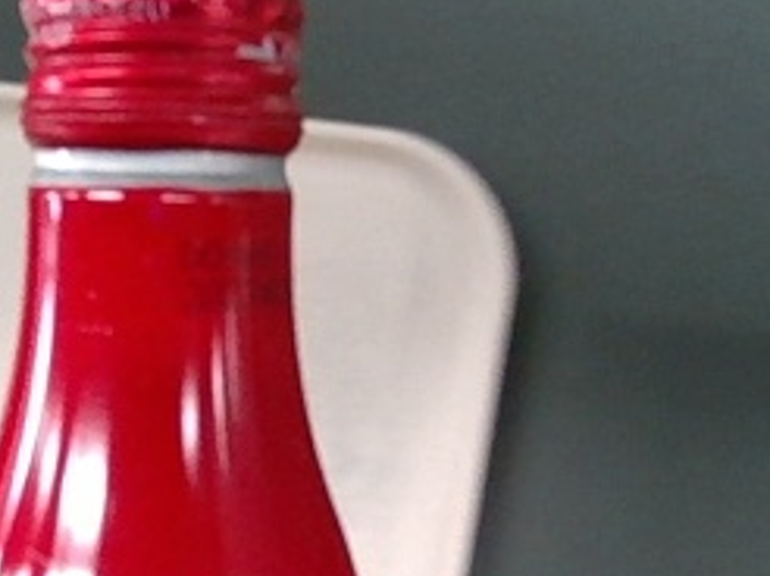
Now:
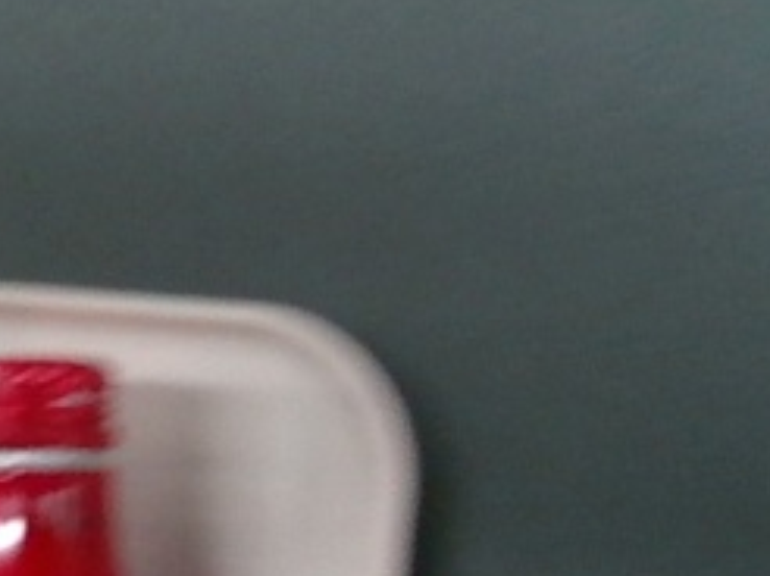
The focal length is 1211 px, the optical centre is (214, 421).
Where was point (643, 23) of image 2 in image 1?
out of view
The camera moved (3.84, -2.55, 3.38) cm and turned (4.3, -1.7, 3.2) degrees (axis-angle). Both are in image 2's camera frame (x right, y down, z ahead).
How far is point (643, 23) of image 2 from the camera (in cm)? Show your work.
Match in image 1: out of view, so can't triangulate
Depth by eye ≈ 24.7 cm
